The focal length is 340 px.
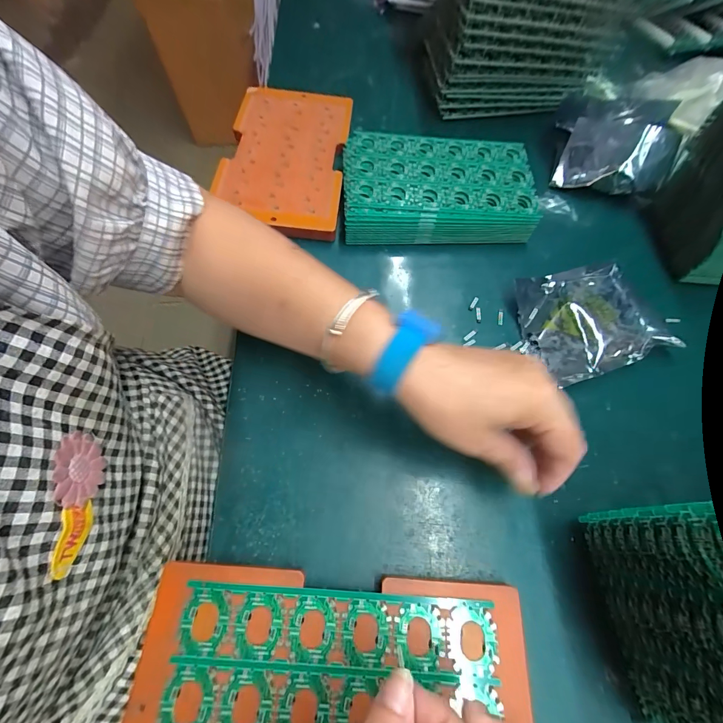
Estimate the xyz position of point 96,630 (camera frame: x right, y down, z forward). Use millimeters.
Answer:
(-177, 180, 230)

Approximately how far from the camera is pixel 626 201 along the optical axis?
1.330ft

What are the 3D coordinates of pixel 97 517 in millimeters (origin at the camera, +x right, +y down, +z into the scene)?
(-153, 91, 200)

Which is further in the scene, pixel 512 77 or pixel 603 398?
pixel 512 77

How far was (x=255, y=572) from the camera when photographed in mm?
232

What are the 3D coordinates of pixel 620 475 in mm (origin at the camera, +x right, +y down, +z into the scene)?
(213, 94, 283)

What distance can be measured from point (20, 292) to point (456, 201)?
1.179ft

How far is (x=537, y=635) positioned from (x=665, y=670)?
66mm

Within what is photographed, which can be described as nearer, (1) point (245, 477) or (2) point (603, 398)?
(1) point (245, 477)

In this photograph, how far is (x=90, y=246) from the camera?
0.619 ft

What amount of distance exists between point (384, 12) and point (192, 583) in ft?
2.879

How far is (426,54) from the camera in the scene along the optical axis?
518 millimetres

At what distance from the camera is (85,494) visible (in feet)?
0.624

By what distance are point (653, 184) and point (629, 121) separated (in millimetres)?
79

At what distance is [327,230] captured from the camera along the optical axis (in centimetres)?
36.1

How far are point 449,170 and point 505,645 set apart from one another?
42.9 centimetres

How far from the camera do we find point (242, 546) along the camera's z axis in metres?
0.250

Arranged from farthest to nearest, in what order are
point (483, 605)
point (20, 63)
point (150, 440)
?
1. point (150, 440)
2. point (483, 605)
3. point (20, 63)

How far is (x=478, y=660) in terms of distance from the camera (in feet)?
0.702

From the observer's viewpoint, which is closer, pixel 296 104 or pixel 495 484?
pixel 495 484

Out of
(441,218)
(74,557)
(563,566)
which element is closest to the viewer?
(74,557)

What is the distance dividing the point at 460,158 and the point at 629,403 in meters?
0.310

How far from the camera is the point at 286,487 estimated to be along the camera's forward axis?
10.60 inches
